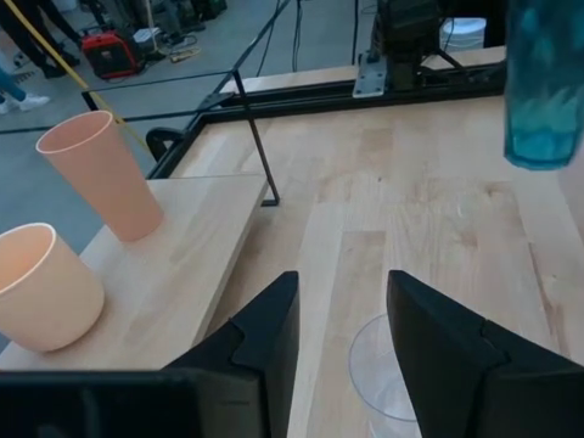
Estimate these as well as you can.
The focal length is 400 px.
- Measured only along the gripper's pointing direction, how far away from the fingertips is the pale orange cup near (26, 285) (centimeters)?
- Roughly 16.5 centimeters.
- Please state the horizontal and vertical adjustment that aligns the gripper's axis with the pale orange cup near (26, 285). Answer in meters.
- You'd move 0.225 meters to the left and 0.090 meters down.
